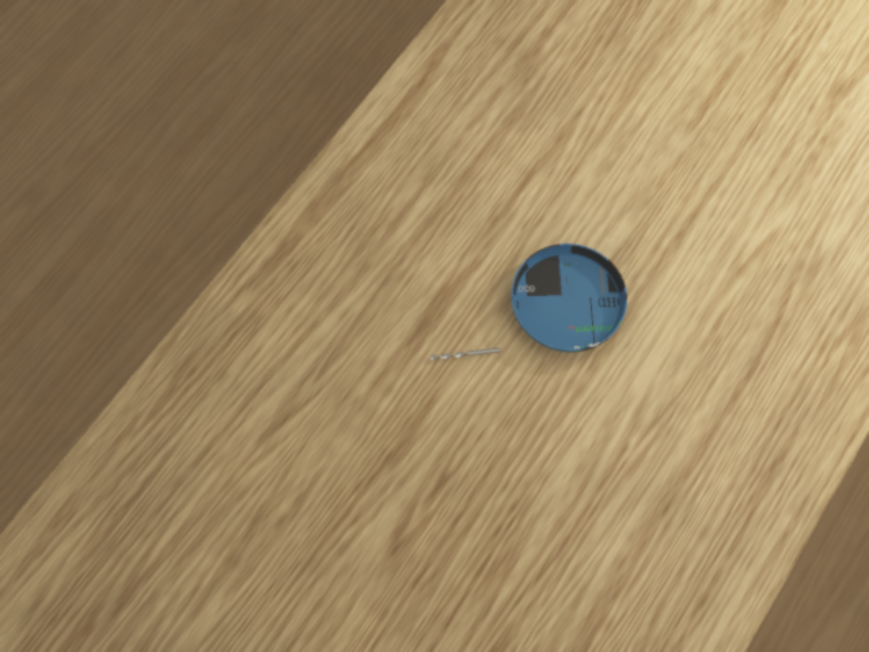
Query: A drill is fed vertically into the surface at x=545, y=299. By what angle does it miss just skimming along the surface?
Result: ~90 deg
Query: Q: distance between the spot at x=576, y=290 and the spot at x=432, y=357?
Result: ~13.8 cm
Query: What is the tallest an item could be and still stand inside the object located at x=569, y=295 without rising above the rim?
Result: ~1.2 cm
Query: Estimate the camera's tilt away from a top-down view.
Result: ~21 deg
